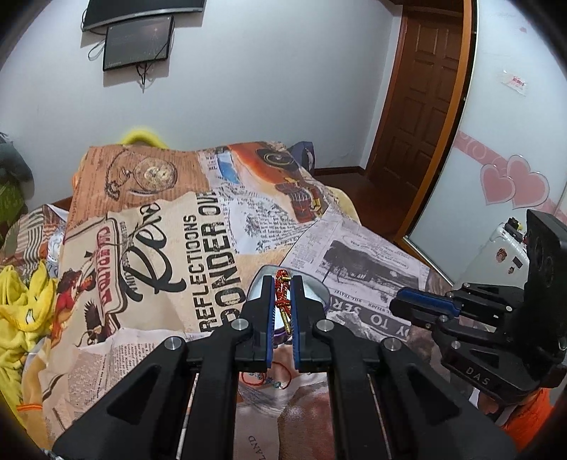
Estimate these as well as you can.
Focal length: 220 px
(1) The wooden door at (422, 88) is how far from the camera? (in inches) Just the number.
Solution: 52.2
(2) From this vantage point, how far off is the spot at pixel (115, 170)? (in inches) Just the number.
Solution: 17.5
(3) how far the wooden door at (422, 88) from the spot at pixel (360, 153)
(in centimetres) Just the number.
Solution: 101.2
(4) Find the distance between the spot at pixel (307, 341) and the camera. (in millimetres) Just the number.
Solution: 73
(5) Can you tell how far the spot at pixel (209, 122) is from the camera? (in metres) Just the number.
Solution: 1.246
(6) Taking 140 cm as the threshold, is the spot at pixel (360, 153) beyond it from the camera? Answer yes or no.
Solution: Yes
